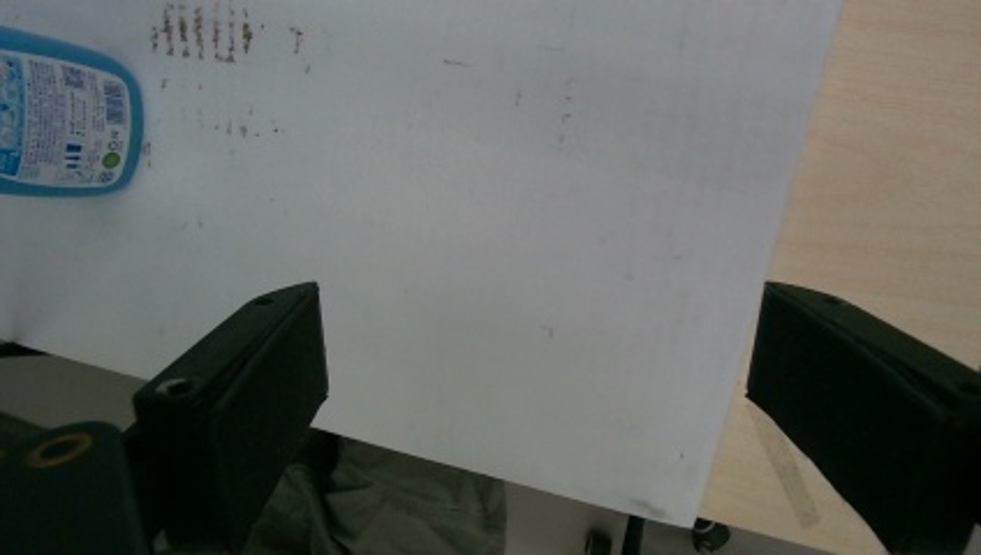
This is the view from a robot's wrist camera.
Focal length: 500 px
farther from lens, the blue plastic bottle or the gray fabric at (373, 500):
the gray fabric
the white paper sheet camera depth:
0.28 m
